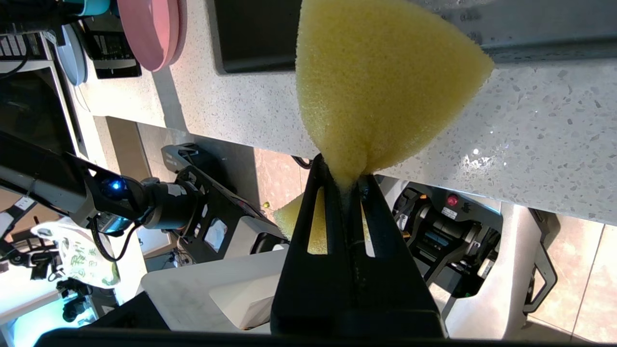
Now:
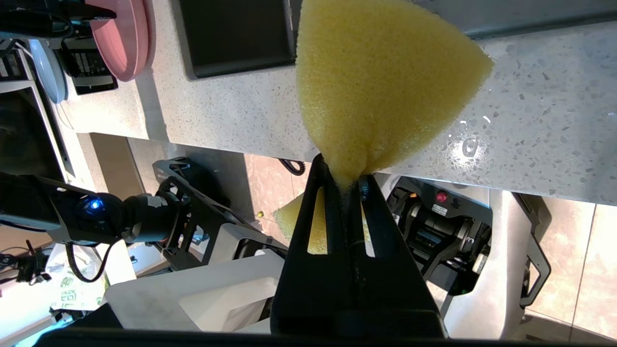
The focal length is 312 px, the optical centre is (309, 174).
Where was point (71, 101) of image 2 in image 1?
[90, 84]
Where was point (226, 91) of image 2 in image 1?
[258, 89]
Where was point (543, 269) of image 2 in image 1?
[549, 278]
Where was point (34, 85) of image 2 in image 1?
[53, 66]
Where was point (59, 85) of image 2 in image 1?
[79, 67]
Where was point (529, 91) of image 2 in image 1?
[577, 116]
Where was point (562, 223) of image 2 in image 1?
[571, 233]
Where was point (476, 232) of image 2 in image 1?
[483, 237]
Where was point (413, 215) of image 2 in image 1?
[422, 216]
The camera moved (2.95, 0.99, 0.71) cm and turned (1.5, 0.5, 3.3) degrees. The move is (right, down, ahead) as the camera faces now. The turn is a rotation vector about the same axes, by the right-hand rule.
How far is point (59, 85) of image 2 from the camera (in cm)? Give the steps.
Match in image 1: (79, 67)
Lens distortion: small
Corrected for the turn = (79, 67) rotated by (-1.5, -0.5, -3.3) degrees = (71, 89)
Parallax in x = 71 - 59 = 12 px
Pixels from centre = 71 - 309 = -238 px
Depth = (focal length · move right - pixels from centre · move ahead) / parallax = (312 · 2.95 - (-238) · 0.71) / 12 = (920.4 - (-168.98)) / 12 = 1089.38 / 12 = 90.8 cm
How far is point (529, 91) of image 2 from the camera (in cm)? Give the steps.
Match in image 1: (577, 116)
Lens distortion: small
Corrected for the turn = (577, 116) rotated by (-1.5, -0.5, -3.3) degrees = (567, 110)
Parallax in x = 567 - 529 = 38 px
Pixels from centre = 567 - 309 = 258 px
Depth = (focal length · move right - pixels from centre · move ahead) / parallax = (312 · 2.95 - 258 · 0.71) / 38 = (920.4 - 183.18) / 38 = 737.22 / 38 = 19.4 cm
